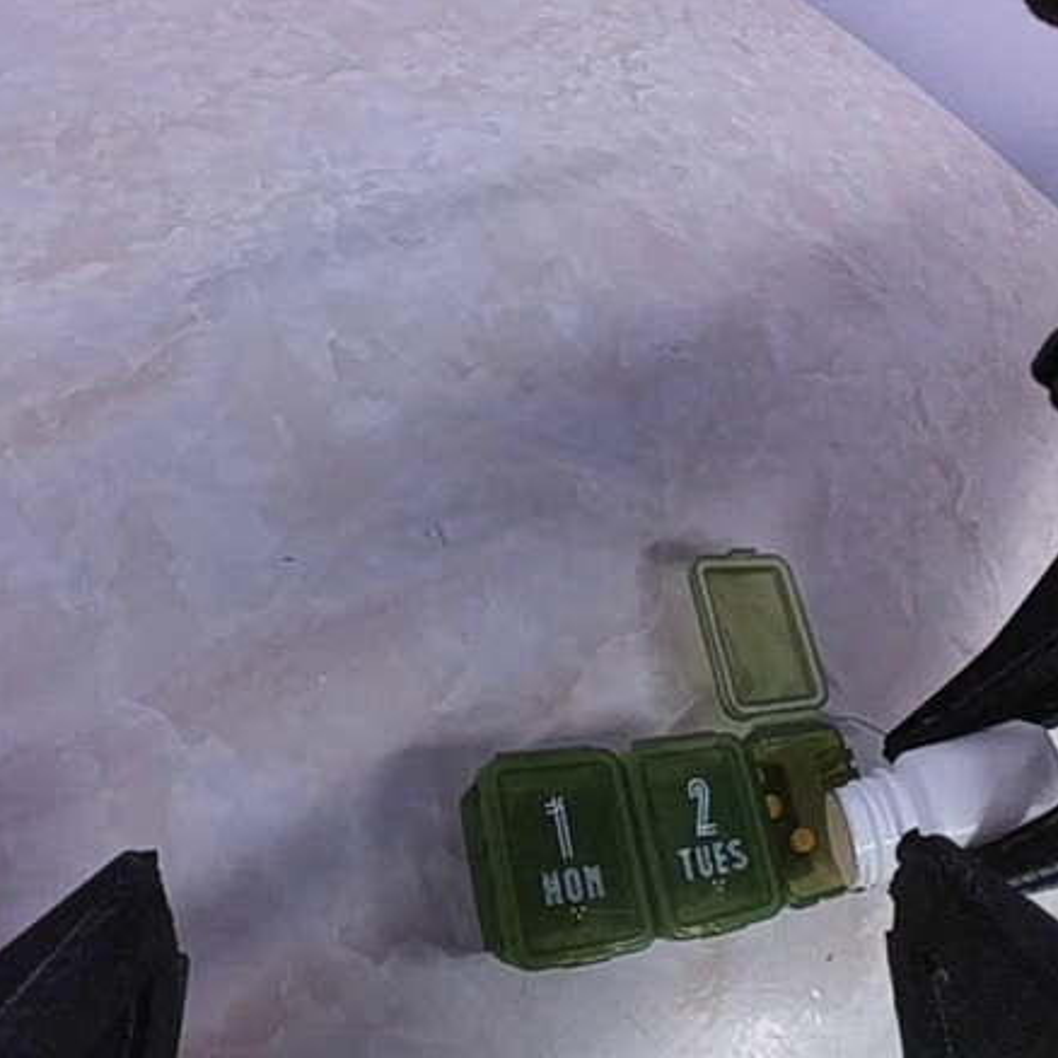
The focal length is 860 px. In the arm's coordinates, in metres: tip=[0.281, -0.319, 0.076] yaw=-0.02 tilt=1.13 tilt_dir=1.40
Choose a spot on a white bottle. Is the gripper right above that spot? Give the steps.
White bottle: at (967, 791)
Where the gripper would land: (422, 950)
Error right in the picture: about 0.094 m
Error up in the picture: about 0.021 m
Picture right, in the arm's axes = (cos(yaw), sin(yaw)) = (cos(-0.02), sin(-0.02)) = (1.000, -0.020)
Picture up, in the arm's axes = (-sin(yaw), cos(yaw)) = (0.020, 1.000)
Move = error right * picture right + error up * picture up = 0.094 * (1.000, -0.020) + 0.021 * (0.020, 1.000) = (0.094, 0.019) m
New position = tip + move = (0.281, -0.319) + (0.094, 0.019) = (0.375, -0.300) m
Length of the move = sqrt(0.094^2 + 0.019^2) = 0.096 m
Lined up (within 0.02 m)? 0.096 >= 0.02, so no
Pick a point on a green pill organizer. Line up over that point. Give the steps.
Green pill organizer: at (602, 853)
Where the gripper would land: (422, 950)
Error right in the picture: about 0.028 m
Error up in the picture: about 0.017 m
Picture right, in the arm's axes = (cos(yaw), sin(yaw)) = (cos(-0.02), sin(-0.02)) = (1.000, -0.020)
Picture up, in the arm's axes = (-sin(yaw), cos(yaw)) = (0.020, 1.000)
Move = error right * picture right + error up * picture up = 0.028 * (1.000, -0.020) + 0.017 * (0.020, 1.000) = (0.028, 0.016) m
New position = tip + move = (0.281, -0.319) + (0.028, 0.016) = (0.309, -0.303) m
Length of the move = sqrt(0.028^2 + 0.016^2) = 0.032 m
Lined up before the move (within 0.02 m)? 0.032 >= 0.02, so no
